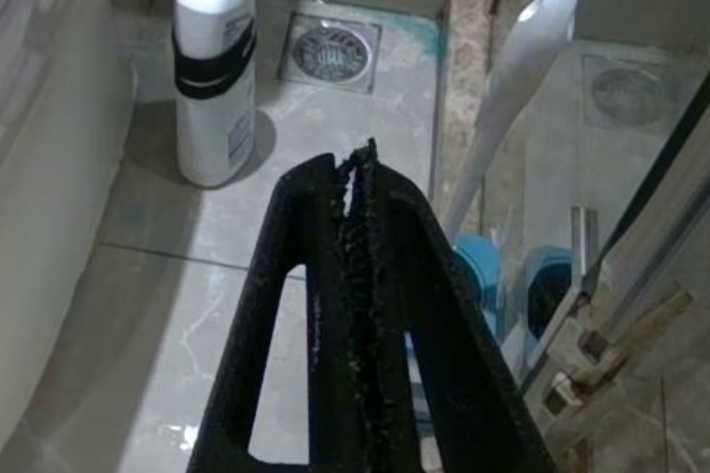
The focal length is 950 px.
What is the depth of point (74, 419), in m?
0.721
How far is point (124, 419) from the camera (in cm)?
72.5
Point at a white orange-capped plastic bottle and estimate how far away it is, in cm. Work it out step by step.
Pixel: (213, 19)
Edges: (173, 52), (253, 52)
Size in pixels = 253 - 173 = 80 px
Physical size ≈ 6.2 cm
Depth = focal length * physical size / size in pixels = 950 * 6.2 / 80 = 73.6 cm
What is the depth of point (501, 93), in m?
0.442
